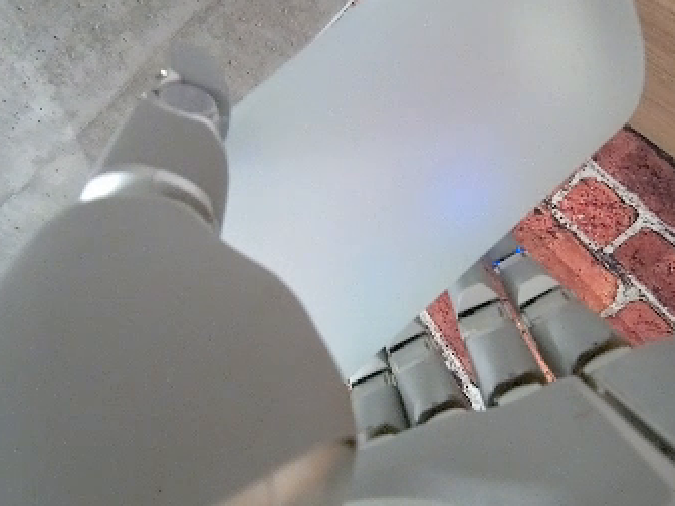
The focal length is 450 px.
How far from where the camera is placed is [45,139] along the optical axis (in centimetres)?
93.5

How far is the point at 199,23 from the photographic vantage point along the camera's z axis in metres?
0.91

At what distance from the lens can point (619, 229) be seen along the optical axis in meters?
0.49

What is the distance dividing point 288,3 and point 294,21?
0.105 ft

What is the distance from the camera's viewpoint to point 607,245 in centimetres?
49.3

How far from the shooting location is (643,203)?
492 mm

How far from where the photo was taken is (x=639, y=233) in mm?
479

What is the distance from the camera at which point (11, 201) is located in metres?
0.98

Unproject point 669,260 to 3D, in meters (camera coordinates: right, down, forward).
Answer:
(0.358, 0.007, 0.449)

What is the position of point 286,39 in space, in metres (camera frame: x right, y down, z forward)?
(-0.097, -0.396, 0.979)

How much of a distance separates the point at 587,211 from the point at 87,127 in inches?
35.76

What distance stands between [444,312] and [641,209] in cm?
25.3

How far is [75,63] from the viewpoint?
88.2 centimetres

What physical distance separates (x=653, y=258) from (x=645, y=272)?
0.02m

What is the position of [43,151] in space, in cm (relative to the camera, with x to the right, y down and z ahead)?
(-55.7, -17.2, 94.6)

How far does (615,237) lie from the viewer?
1.618 ft
